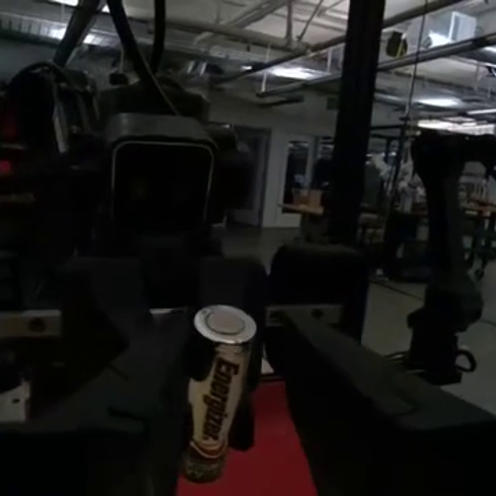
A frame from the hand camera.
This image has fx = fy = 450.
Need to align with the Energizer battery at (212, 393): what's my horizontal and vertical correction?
left by 7 millimeters, then down by 8 millimeters
